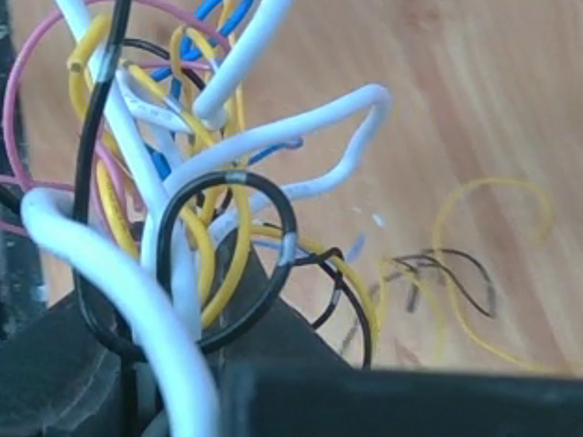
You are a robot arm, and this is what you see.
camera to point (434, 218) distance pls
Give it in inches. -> 17.2
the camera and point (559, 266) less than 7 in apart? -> no
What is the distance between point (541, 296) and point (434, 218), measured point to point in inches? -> 2.6
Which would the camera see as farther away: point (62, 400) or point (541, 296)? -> point (541, 296)
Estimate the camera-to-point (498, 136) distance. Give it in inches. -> 17.2
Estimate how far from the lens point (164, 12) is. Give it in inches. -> 20.7
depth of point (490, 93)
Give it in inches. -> 17.5
